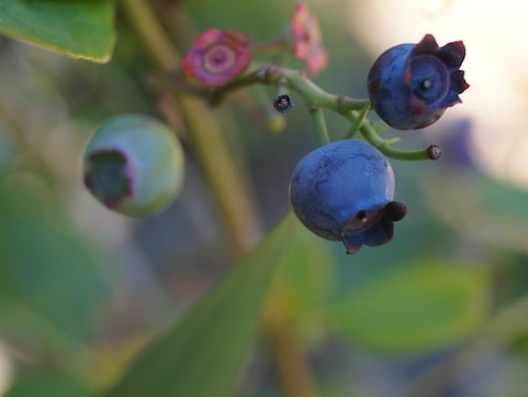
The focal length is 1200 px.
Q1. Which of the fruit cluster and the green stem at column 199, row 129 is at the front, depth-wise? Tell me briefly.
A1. The fruit cluster, it seems.

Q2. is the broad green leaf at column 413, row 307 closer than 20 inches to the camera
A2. yes

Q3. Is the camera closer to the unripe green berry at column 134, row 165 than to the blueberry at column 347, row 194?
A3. no

